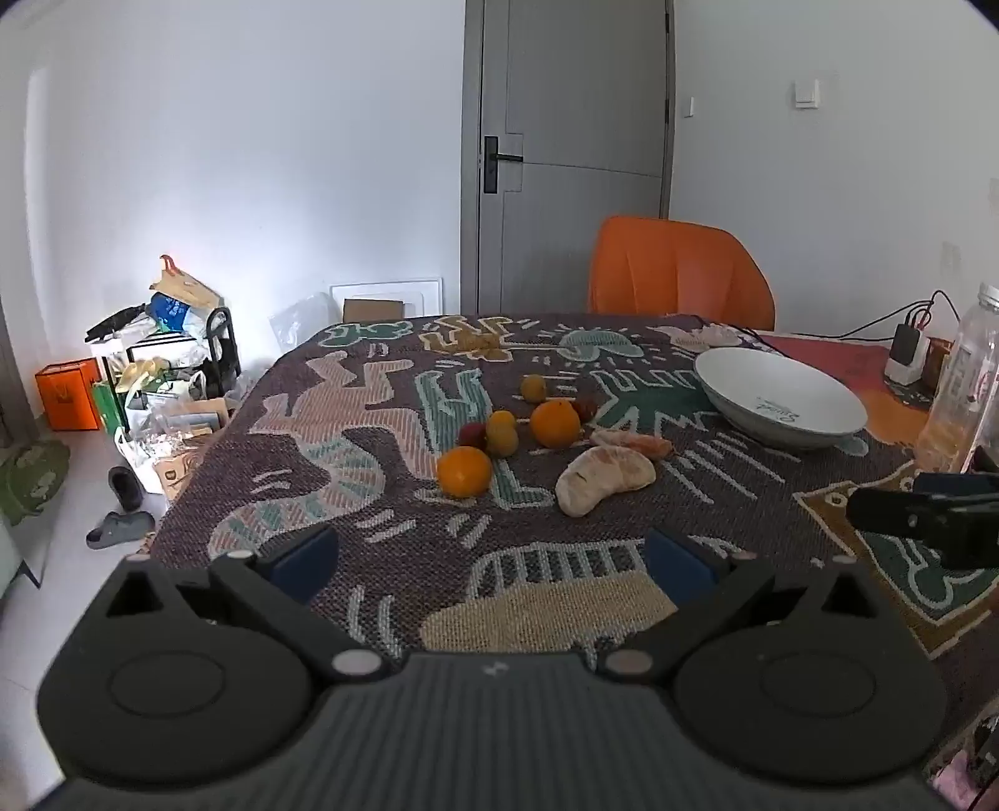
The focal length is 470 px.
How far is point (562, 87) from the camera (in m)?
1.50
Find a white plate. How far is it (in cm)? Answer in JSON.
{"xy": [782, 401], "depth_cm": 46.2}
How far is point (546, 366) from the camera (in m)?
0.53
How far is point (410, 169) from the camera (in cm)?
159.9
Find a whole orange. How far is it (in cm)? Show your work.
Location: (553, 420)
Opposite edges: (544, 401), (567, 447)
Apparent size = √((567 − 544)² + (447 − 401)²) = 51 px
Physical size ≈ 4.1 cm
Depth = focal length × physical size ÷ apparent size = 470 × 4.1 ÷ 51 = 37.8 cm
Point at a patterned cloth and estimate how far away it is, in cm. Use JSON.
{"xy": [341, 432], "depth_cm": 38.7}
